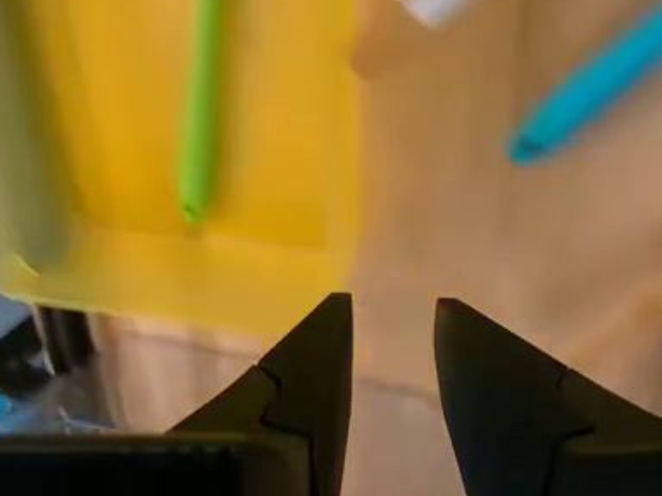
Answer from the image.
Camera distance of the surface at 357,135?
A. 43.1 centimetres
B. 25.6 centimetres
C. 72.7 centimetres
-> B.
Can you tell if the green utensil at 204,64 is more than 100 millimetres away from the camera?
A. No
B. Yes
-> B.
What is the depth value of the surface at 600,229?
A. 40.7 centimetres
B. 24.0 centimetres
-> B.
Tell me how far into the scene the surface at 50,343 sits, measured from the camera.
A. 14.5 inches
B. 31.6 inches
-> A.
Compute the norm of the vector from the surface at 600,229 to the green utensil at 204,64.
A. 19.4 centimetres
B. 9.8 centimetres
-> A.
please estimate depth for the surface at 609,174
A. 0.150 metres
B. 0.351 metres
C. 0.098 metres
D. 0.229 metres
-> D.
